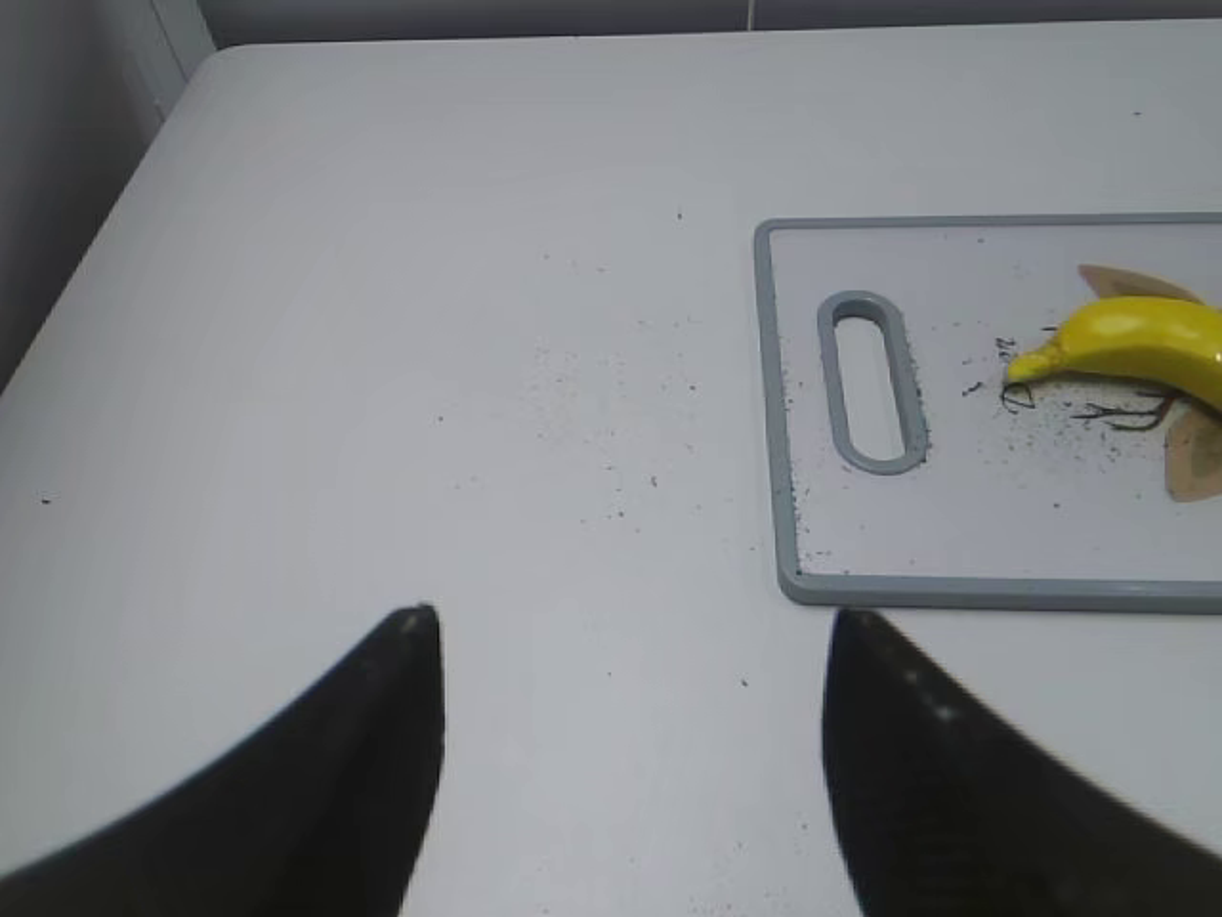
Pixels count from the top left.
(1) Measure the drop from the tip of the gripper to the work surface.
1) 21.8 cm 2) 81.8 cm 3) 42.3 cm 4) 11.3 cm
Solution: 1
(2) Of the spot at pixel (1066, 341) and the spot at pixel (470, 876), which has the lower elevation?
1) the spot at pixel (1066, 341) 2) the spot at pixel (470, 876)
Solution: 2
